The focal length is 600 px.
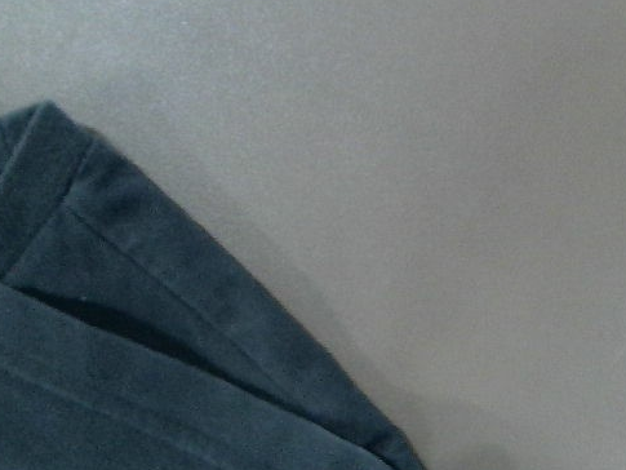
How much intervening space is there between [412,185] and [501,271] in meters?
0.03

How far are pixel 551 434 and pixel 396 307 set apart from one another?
0.06 metres

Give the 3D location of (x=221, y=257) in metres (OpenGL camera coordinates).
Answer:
(-0.025, -0.006, -0.167)

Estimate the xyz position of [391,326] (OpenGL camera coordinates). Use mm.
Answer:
(22, -26, -166)

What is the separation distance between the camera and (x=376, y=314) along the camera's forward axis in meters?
0.17

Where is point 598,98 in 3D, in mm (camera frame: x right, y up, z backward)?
(77, 37, -159)

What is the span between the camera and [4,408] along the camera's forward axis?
171 mm

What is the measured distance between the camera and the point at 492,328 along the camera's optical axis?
163mm

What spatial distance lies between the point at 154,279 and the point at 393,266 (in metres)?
0.07

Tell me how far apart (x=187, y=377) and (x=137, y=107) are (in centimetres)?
7.7

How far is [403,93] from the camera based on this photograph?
0.16 metres

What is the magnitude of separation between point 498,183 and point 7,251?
13.8 centimetres

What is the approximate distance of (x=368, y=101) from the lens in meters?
0.17

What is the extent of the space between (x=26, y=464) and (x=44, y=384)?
0.02 metres

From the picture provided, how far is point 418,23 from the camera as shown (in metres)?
0.16

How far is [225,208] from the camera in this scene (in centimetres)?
17.0

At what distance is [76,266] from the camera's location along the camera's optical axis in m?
0.17

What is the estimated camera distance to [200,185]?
0.561 ft
